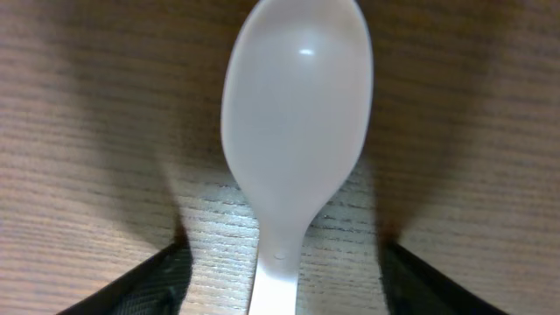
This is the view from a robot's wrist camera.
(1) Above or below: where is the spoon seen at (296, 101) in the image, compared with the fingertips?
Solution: above
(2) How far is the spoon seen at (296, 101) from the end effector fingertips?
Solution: roughly 57 mm
